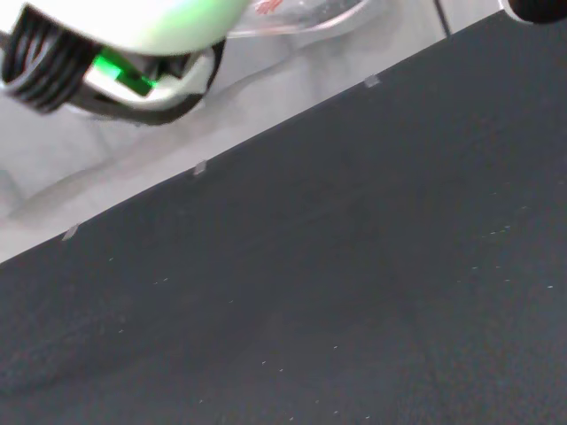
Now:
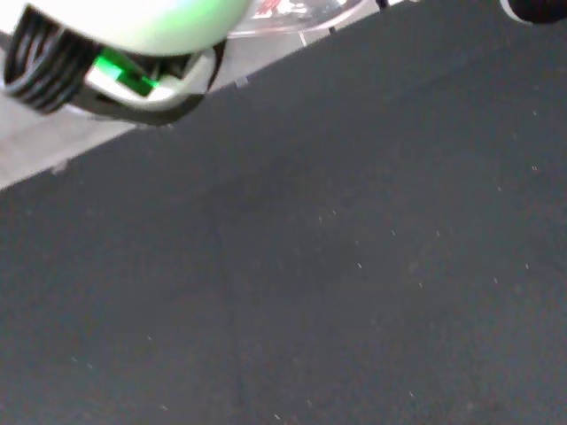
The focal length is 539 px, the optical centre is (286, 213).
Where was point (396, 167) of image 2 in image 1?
out of view
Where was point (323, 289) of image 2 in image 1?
[513, 305]
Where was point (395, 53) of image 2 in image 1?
[544, 50]
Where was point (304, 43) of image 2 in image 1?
[434, 39]
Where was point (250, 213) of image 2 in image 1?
[411, 221]
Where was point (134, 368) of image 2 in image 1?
[324, 371]
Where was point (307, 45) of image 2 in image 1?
[438, 41]
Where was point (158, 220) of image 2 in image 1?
[312, 225]
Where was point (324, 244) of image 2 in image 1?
[504, 258]
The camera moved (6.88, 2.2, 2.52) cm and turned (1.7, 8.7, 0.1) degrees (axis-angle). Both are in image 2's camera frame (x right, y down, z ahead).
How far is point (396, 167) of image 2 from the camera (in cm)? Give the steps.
Same point in image 1: out of view, so can't triangulate
Depth by eye ≈ 43.7 cm
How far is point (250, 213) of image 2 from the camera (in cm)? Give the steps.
Same point in image 1: (411, 221)
Lens distortion: small
Without the rotation = (411, 221) rotated by (-1.7, -8.7, -0.1) degrees = (327, 237)
Parallax in x = 327 - 250 = 77 px
Pixels from centre = 327 - 286 = 41 px
Depth = (focal length * move right - pixels from centre * move ahead) / parallax = (539 * 6.88 - 41 * 2.52) / 77 = (3708.32 - 103.32) / 77 = 3605 / 77 = 46.8 cm
